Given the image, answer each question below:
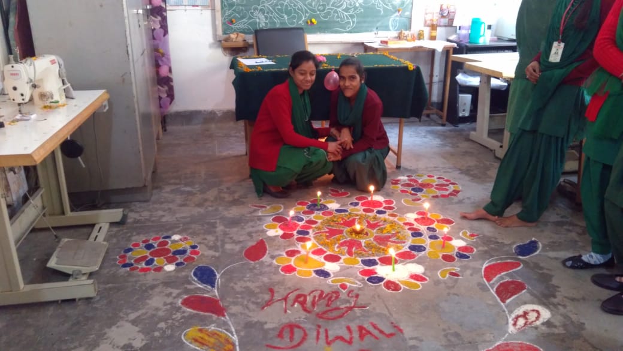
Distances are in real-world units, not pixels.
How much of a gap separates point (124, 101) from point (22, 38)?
66 centimetres

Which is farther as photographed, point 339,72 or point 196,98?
point 196,98

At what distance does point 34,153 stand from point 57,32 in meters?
1.40

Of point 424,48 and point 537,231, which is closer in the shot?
point 537,231

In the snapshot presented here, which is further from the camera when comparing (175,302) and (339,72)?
(339,72)

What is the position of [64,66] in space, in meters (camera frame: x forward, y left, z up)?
(2.94, 1.43, 0.63)

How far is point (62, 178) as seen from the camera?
290 centimetres

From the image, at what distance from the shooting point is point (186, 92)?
519 centimetres

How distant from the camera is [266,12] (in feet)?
16.6

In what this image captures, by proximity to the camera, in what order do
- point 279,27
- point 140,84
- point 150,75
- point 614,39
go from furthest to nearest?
point 279,27 → point 150,75 → point 140,84 → point 614,39

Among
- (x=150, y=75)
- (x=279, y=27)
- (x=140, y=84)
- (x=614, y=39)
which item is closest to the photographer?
(x=614, y=39)

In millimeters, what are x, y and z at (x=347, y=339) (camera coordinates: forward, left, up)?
(2002, -141, -647)

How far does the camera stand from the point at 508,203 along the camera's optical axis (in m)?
2.96

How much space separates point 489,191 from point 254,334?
2.15 m

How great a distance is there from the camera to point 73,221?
2.95m

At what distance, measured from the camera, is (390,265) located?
255 centimetres

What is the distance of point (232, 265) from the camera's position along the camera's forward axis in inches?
100

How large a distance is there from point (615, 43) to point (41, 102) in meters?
2.67

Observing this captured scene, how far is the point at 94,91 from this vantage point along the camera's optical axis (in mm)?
2906

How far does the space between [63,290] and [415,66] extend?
2692 mm

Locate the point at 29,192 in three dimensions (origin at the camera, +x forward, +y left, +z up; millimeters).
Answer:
(2982, 1660, -99)

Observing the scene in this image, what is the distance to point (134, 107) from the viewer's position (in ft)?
10.2

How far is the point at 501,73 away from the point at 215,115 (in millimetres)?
2858
